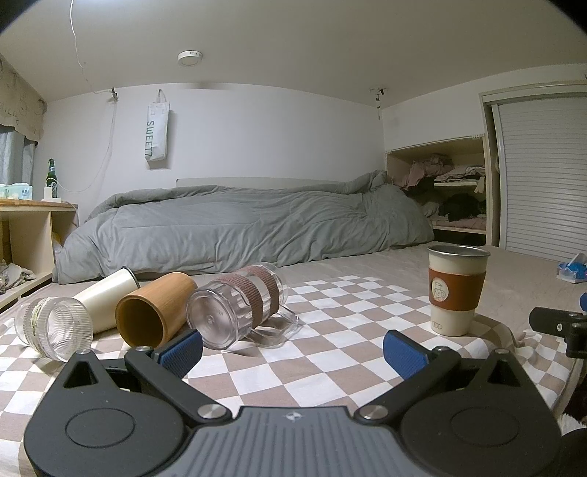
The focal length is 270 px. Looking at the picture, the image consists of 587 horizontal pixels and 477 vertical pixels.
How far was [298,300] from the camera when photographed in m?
0.45

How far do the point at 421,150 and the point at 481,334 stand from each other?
170.9 cm

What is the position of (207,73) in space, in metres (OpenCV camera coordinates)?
(-0.461, -1.031, 1.131)

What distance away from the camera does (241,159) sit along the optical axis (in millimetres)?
1417

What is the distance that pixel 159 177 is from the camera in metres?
1.25

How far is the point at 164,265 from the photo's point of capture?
93.9 centimetres

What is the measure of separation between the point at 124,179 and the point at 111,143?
9.00 inches

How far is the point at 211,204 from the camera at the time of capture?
3.816 ft

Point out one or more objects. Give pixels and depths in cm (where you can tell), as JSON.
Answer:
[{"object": "wooden cup", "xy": [154, 310]}, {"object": "grey duvet", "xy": [239, 224], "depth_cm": 111.8}, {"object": "green bottle", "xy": [51, 180]}, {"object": "white cup", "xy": [106, 297], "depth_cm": 30.5}, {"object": "ribbed clear glass", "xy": [55, 328]}, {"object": "brown sleeve", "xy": [457, 290], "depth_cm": 27.4}]

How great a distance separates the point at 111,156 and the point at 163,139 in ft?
1.04

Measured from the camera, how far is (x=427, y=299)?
0.43 m

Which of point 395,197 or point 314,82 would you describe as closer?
point 314,82

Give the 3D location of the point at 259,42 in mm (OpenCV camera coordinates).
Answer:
(-154, -1010, 908)

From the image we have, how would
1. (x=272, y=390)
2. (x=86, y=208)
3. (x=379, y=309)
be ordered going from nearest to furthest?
1. (x=272, y=390)
2. (x=379, y=309)
3. (x=86, y=208)

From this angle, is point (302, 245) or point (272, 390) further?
point (302, 245)

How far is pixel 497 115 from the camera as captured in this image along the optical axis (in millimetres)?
982

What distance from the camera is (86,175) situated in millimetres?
1070

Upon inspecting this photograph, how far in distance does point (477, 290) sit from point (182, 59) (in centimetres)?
136.9
